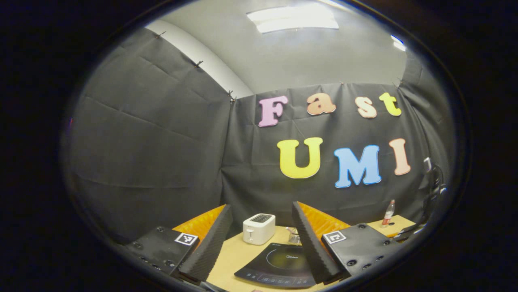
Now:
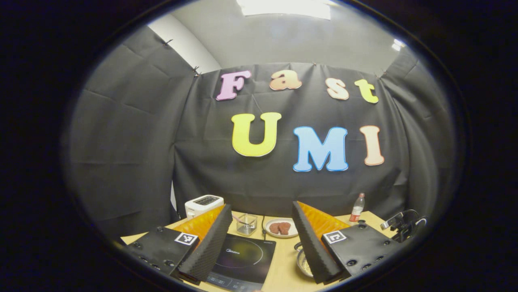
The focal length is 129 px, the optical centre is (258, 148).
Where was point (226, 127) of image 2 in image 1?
[272, 152]
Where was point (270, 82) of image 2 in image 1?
[306, 106]
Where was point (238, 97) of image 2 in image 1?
[280, 123]
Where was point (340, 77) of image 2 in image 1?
[367, 94]
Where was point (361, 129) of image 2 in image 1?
[390, 143]
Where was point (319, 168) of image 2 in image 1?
[357, 183]
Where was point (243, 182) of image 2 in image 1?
[292, 201]
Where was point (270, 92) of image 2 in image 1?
[309, 117]
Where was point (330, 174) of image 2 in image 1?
[366, 187]
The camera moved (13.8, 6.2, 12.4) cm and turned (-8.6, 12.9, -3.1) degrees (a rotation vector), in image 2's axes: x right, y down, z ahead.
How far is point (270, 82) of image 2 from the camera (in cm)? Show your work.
In image 1: (306, 106)
Lens distortion: too large to triangulate
Depth by eye ≈ 104.1 cm
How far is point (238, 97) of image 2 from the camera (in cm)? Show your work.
In image 1: (280, 123)
Lens distortion: too large to triangulate
Depth by eye ≈ 106.5 cm
